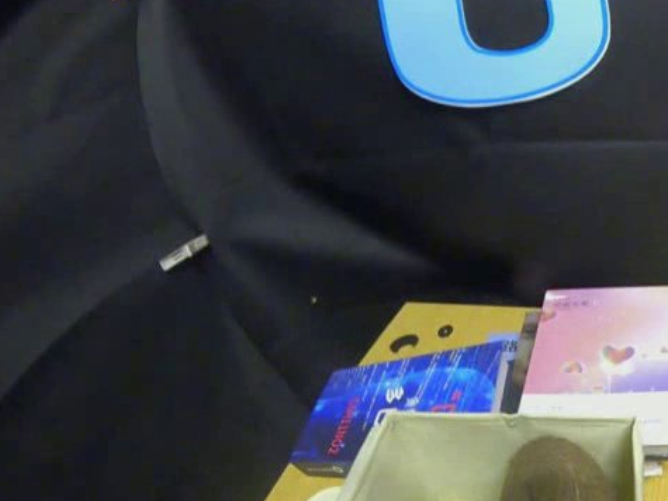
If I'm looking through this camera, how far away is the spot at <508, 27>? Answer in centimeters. 50.9 cm
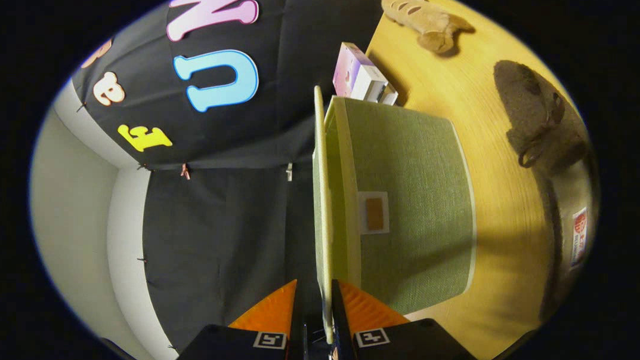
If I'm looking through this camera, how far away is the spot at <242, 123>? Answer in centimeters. 85.1 cm
